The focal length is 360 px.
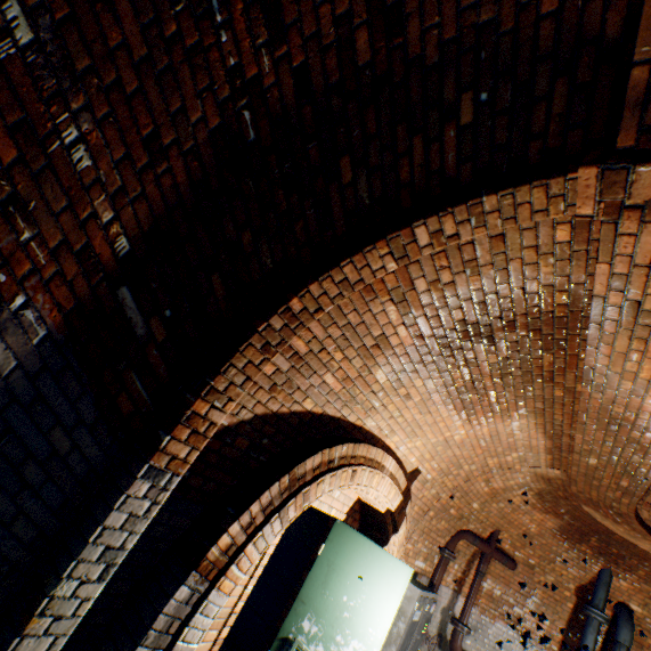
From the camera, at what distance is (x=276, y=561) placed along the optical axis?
488 centimetres

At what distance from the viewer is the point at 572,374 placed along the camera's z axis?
3.36 meters

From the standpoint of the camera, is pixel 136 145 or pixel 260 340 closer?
pixel 136 145

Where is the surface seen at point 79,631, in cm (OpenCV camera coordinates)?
(-147, 184, 218)

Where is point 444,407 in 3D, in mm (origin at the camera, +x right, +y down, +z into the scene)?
(1371, 955, 4103)

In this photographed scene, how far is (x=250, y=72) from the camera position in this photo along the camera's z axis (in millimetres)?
1978

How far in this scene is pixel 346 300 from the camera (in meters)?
2.68

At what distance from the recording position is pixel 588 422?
3.72 meters

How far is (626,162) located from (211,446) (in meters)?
2.92

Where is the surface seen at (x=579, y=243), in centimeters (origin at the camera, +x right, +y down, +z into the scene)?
(159, -50, 223)

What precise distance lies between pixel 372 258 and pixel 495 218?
30.5 inches

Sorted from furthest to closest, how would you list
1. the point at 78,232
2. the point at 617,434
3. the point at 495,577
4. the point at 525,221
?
the point at 495,577, the point at 617,434, the point at 525,221, the point at 78,232

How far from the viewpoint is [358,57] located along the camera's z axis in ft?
6.60

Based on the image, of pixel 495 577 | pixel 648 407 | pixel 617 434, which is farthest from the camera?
pixel 495 577

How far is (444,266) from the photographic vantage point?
2.58 meters

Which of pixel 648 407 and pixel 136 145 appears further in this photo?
pixel 648 407

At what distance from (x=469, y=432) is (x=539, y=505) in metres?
3.81

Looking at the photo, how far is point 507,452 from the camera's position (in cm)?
527

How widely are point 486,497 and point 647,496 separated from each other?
101 inches

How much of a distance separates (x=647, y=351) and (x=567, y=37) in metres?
2.08

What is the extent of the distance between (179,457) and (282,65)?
2272 millimetres

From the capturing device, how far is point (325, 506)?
412 cm

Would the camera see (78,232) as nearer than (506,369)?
Yes
